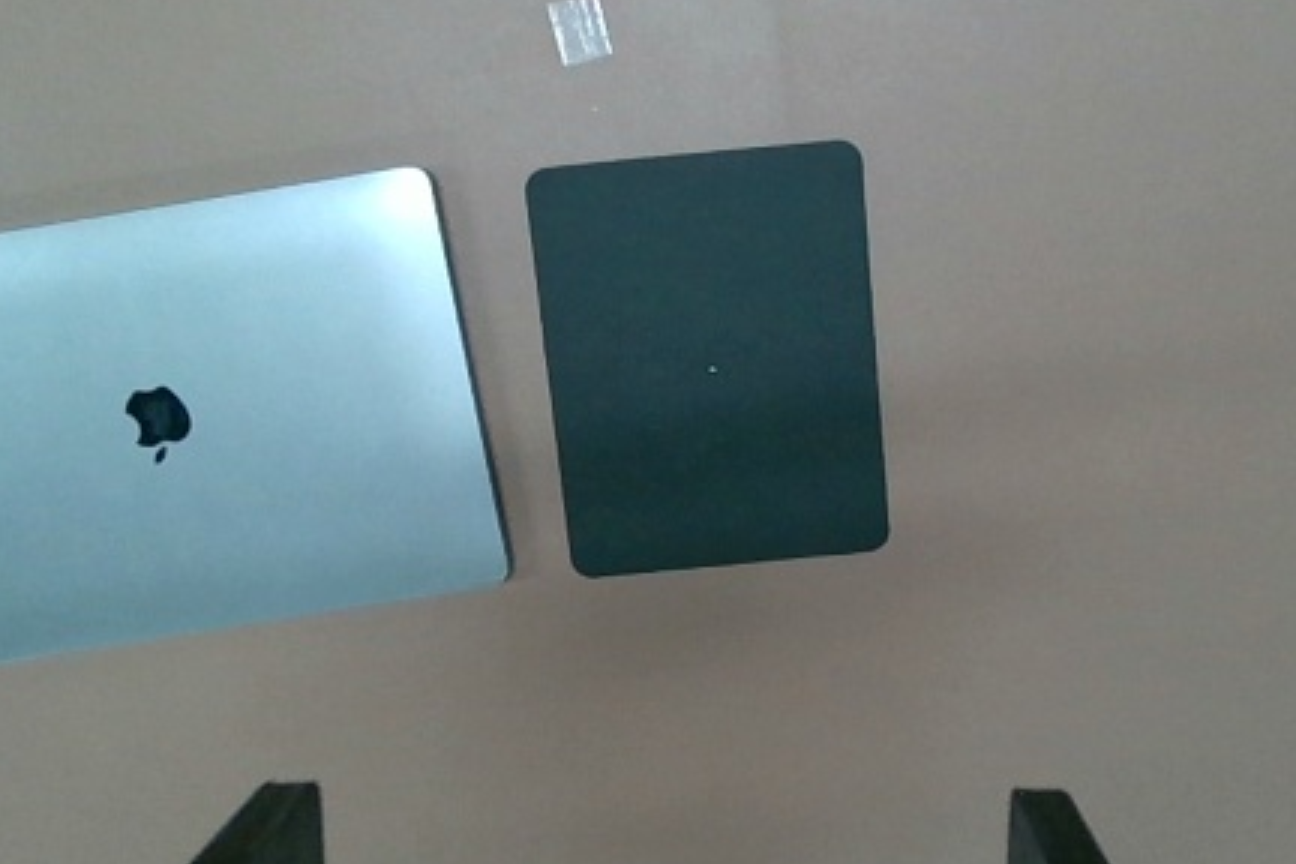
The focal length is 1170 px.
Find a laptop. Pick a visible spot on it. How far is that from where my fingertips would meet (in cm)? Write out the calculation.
Where the fingertips would meet: pixel (668, 815), depth ~ 16.4 cm
Laptop: pixel (187, 415), depth ~ 56.6 cm
Ahead = object depth - fingertip depth = 56.6 - 16.4 = 40.2 cm
Right of the fingertips ~ -26.1 cm
Down from the fingertips ~ -4.3 cm
Straight-line distance = sqrt(ahead**2 + right**2 + down**2) = sqrt(40.2**2 + (-26.1)**2 + (-4.3)**2) = 48.1 cm
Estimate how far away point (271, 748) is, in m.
0.61
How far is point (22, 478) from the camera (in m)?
0.57
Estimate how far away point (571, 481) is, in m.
0.59
